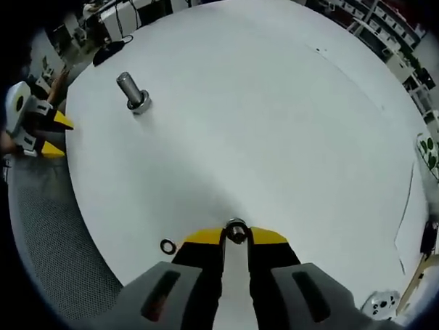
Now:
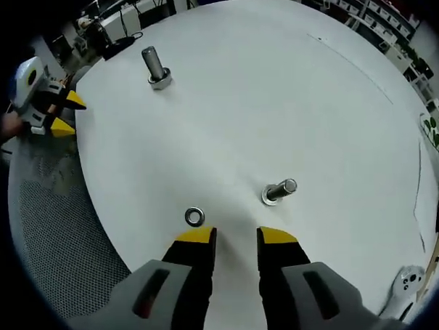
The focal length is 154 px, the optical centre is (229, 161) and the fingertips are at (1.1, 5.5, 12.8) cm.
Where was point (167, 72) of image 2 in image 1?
[146, 95]
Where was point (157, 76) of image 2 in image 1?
[136, 101]
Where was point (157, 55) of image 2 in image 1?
[133, 81]
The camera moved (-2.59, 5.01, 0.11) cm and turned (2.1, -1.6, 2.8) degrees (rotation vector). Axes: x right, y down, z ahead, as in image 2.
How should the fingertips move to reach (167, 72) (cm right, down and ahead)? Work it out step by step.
In image 1: (146, 95)
Lens distortion: too large to triangulate
Depth by eye ≈ 18.3 cm
Right of the camera ≈ -8.9 cm
Down from the camera ≈ -12.9 cm
Offset = (right, down, depth) − fingertips = (-8.9, -12.9, 18.3) − (1.1, 5.5, 12.8) = (-10.0, -18.4, 5.5) cm
Is that point where the fingertips would close? no
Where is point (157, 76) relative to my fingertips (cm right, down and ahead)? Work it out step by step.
In image 1: (136, 101)
Lens distortion: too large to triangulate
Depth by eye ≈ 17.7 cm
Right of the camera ≈ -10.2 cm
Down from the camera ≈ -12.0 cm
Offset = (right, down, depth) − fingertips = (-10.2, -12.0, 17.7) − (1.1, 5.5, 12.8) = (-11.3, -17.5, 4.9) cm
Is that point where the fingertips would close? no
